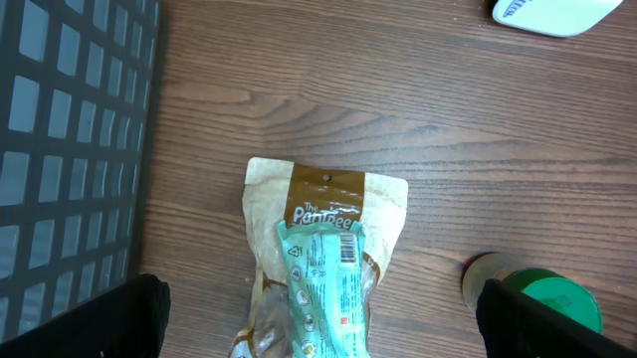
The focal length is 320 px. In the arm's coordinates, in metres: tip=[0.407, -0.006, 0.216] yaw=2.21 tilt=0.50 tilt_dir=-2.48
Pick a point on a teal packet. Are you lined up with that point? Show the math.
Teal packet: at (323, 247)
Where the gripper would land: (319, 228)
Error right in the picture ≈ 0.004 m
Error up in the picture ≈ -0.015 m
Picture right, in the arm's axes = (cos(yaw), sin(yaw)) = (cos(2.21), sin(2.21)) = (-0.597, 0.803)
Picture up, in the arm's axes = (-sin(yaw), cos(yaw)) = (-0.803, -0.597)
Move = error right * picture right + error up * picture up = 0.004 * (-0.597, 0.803) + (-0.015) * (-0.803, -0.597) = (0.010, 0.012) m
Target = tip + move = (0.407, -0.006) + (0.010, 0.012) = (0.417, 0.006) m
Length of the move = sqrt(0.010^2 + 0.012^2) = 0.016 m
Lined up (within 0.02 m)? 0.016 < 0.02, so yes
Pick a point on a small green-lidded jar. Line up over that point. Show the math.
Small green-lidded jar: at (533, 281)
Where the gripper would land: (319, 228)
Error right in the picture ≈ 0.154 m
Error up in the picture ≈ -0.032 m
Picture right, in the arm's axes = (cos(yaw), sin(yaw)) = (cos(2.21), sin(2.21)) = (-0.597, 0.803)
Picture up, in the arm's axes = (-sin(yaw), cos(yaw)) = (-0.803, -0.597)
Move = error right * picture right + error up * picture up = 0.154 * (-0.597, 0.803) + (-0.032) * (-0.803, -0.597) = (-0.066, 0.143) m
Target = tip + move = (0.407, -0.006) + (-0.066, 0.143) = (0.341, 0.137) m
Length of the move = sqrt((-0.066)^2 + 0.143^2) = 0.157 m
Already lined up (within 0.02 m)? 0.157 >= 0.02, so no
